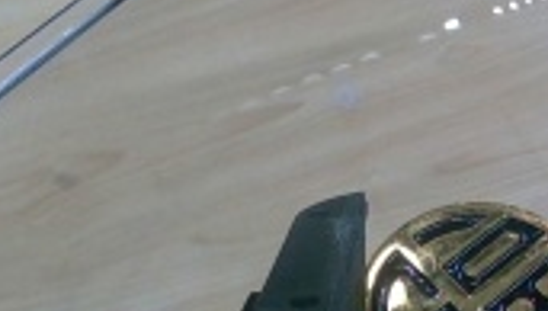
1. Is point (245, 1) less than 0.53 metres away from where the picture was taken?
Yes.
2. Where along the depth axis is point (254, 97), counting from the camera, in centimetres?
Maybe 29.8 centimetres.
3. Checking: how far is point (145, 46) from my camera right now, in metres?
Roughly 0.330 metres from the viewpoint.
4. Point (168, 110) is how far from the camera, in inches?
Roughly 11.8 inches.
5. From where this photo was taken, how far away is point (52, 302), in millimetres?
Depth: 242 millimetres.
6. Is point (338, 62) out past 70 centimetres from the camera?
No.
